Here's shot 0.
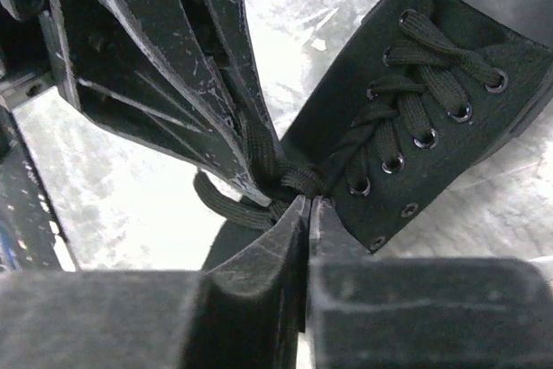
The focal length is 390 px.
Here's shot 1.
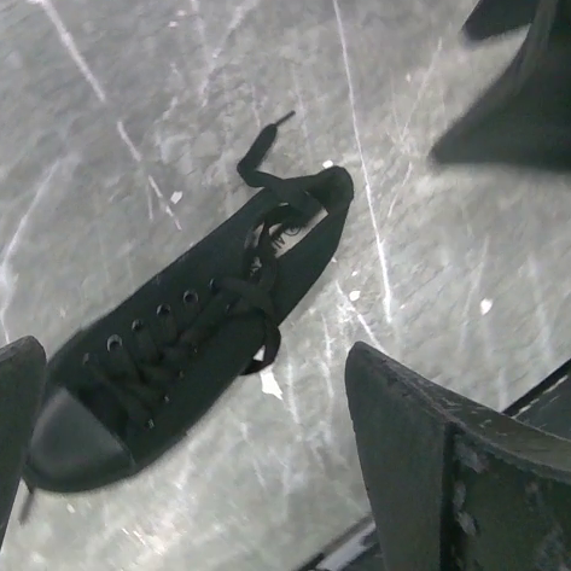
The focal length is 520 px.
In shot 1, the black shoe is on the left.
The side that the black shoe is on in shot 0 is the right.
